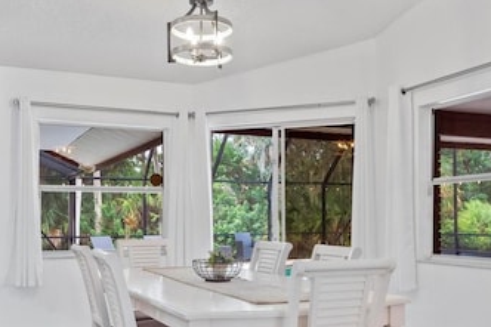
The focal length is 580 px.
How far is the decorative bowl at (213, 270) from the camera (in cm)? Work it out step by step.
Edge pixels: (192, 268), (241, 270)
Actual size: about 25.3 cm
Size in the image = sqrt((241 - 192)^2 + (270 - 268)^2) = 49 px
Distance from the camera = focal length * actual size / size in the image = 580 * 25.3 / 49 = 299.5 cm
